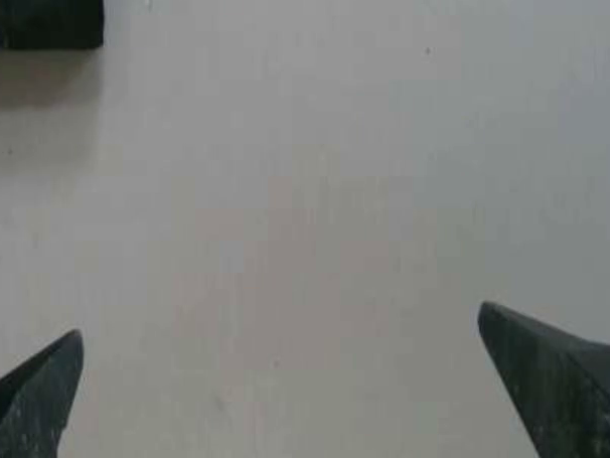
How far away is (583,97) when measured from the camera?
19.51 inches

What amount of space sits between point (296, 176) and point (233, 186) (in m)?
0.060

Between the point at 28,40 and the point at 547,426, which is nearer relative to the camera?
the point at 547,426

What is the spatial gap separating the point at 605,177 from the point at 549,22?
135mm

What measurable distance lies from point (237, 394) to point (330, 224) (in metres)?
0.174

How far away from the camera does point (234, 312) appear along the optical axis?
50.0 centimetres

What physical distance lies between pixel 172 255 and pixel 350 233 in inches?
6.96

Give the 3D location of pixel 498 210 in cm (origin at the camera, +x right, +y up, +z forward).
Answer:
(18.8, 1.2, 51.3)

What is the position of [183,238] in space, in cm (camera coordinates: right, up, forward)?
(-12.0, -0.7, 47.1)

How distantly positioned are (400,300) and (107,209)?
30.4cm

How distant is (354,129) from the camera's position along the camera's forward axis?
1.538 feet

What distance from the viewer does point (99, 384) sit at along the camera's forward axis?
1.637 ft

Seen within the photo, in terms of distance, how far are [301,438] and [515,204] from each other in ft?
0.954

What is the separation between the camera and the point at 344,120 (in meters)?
0.465

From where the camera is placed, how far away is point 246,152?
45.8cm

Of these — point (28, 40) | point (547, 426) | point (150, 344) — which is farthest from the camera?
point (150, 344)

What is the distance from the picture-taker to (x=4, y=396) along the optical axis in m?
0.084

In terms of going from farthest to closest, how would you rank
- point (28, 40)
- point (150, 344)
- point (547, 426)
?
point (150, 344), point (28, 40), point (547, 426)

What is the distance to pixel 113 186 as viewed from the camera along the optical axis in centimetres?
44.8

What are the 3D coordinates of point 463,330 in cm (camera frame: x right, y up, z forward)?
(16.7, -8.3, 54.6)

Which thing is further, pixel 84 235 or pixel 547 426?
pixel 84 235

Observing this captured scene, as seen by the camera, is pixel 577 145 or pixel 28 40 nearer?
pixel 28 40

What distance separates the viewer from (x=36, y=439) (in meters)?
0.092
